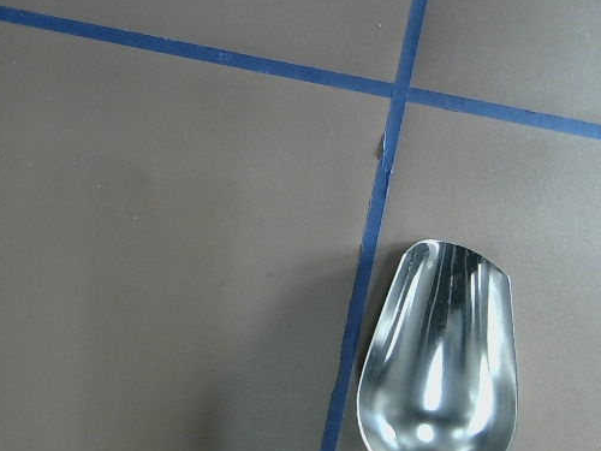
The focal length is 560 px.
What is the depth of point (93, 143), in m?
0.371
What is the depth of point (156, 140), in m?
0.371
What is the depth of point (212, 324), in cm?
37.0
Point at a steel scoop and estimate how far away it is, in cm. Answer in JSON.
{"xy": [436, 387], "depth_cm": 34.5}
